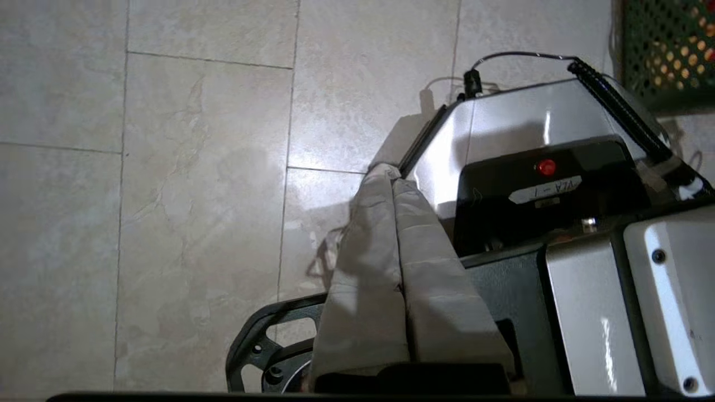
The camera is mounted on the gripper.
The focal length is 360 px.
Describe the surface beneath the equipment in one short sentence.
The equipment is above a floor of pale, glossy rectangular tiles.
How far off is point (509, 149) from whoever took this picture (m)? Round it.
0.56
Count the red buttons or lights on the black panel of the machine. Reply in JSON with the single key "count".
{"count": 1}
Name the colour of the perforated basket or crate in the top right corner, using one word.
Green
